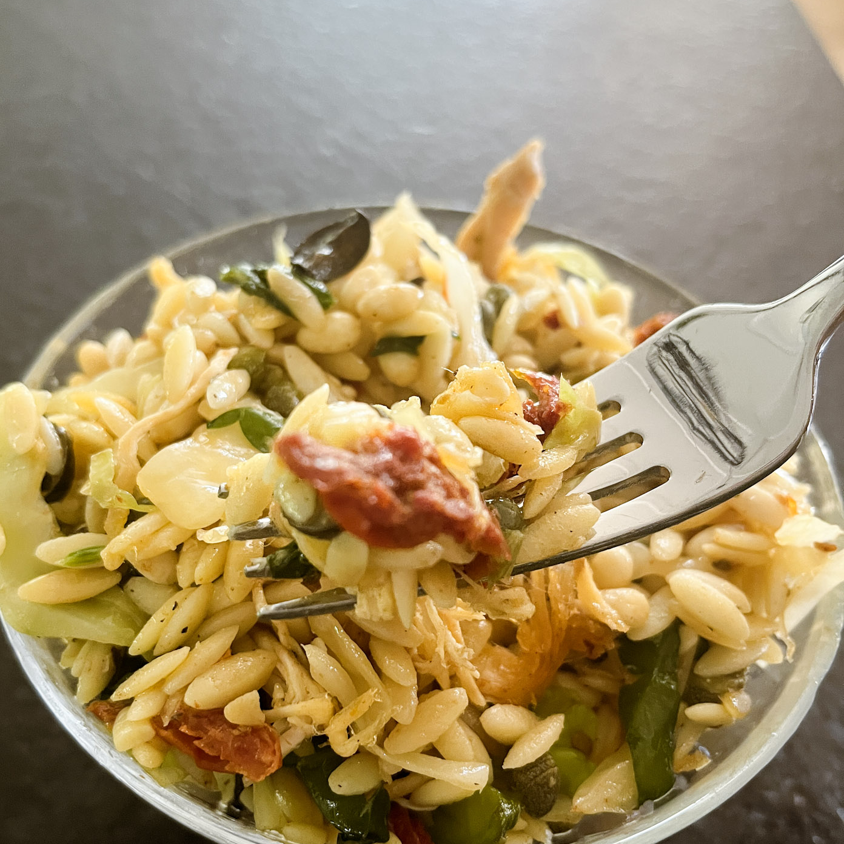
Query: Tell me how far it is between the spot at (6, 450) and the sun-dried tomato near (392, 490).
Options: 7.0 cm | 10.5 cm
Result: 7.0 cm
Query: What is the Euclidean distance between the shredded chicken near (542, 640) and the spot at (689, 688)?
Result: 2.3 cm
Query: What's the camera depth reading for the shredded chicken near (542, 640)?
Options: 17.1 cm | 24.0 cm
Result: 17.1 cm
Query: Need depth of the fork tine near (309, 606) from the camera.
Options: 15.1 cm | 31.9 cm
Result: 15.1 cm
Query: Say the depth of the spot at (689, 688).
Options: 17.7 cm | 27.2 cm | 11.5 cm
Result: 17.7 cm
Query: Estimate the distance between the camera and the sun-dried tomato near (392, 490).
Options: 13.2 cm | 26.9 cm
Result: 13.2 cm
Query: How far is the spot at (6, 450) from where the picture was taken?
Options: 35.7 cm | 50.7 cm | 25.2 cm | 17.7 cm
Result: 17.7 cm
